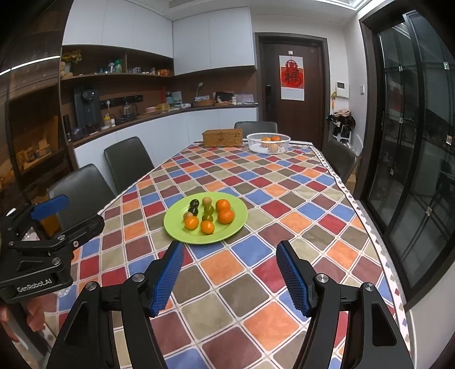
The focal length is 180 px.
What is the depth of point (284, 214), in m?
0.464
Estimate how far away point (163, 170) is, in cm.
81.1
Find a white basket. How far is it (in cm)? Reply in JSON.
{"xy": [268, 142], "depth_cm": 86.2}
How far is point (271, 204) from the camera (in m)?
0.506
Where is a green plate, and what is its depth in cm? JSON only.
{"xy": [239, 221], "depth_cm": 42.0}
